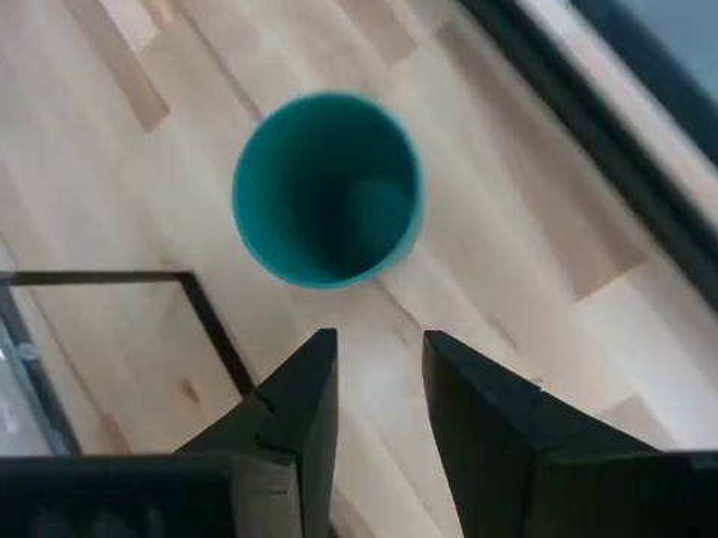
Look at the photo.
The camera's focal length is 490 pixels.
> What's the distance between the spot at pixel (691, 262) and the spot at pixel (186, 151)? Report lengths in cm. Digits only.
30.0
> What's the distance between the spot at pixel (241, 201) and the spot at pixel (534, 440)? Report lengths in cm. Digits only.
16.5
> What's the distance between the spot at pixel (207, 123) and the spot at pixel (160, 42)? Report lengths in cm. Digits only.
7.1
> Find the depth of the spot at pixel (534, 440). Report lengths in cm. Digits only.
6.4
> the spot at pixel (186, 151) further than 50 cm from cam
no
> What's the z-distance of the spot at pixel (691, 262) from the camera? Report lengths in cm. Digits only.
24.3
